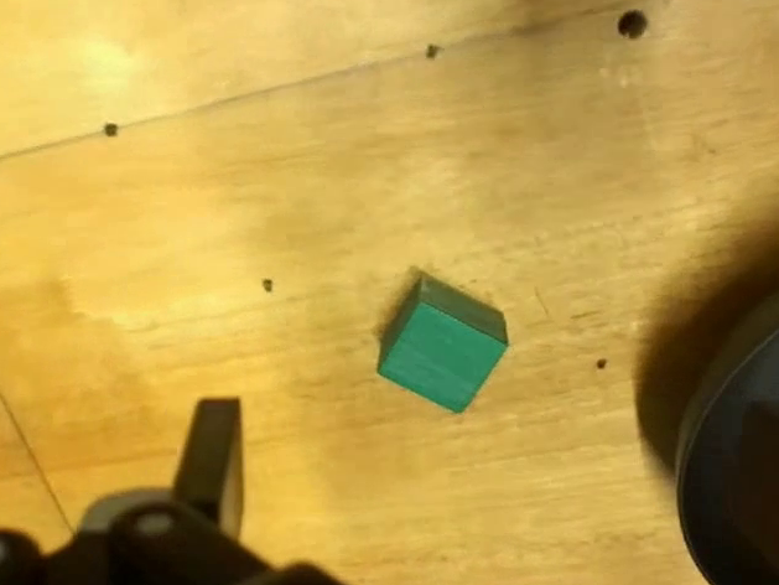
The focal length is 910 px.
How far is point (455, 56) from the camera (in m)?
0.364
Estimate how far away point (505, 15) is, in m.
0.356
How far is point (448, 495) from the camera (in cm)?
46.4
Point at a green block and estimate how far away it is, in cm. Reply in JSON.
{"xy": [443, 340], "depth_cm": 38.7}
